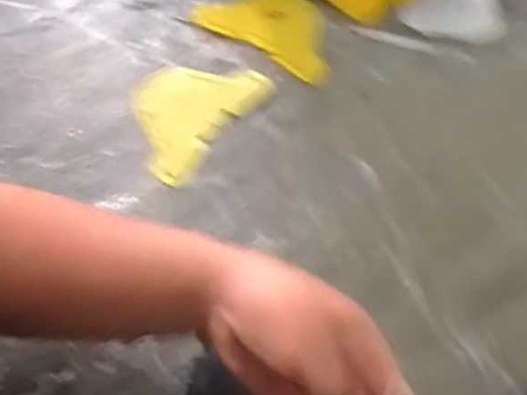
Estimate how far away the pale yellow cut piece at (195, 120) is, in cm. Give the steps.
Opposite edges: (259, 72), (155, 177)
Real span ≈ 13.6 cm
Apparent span = sqrt((259 - 155)^2 + (177 - 72)^2) = 148 px
Focal length ≈ 660 px
Depth = focal length * real span / apparent span = 660 * 13.6 / 148 = 60.6 cm
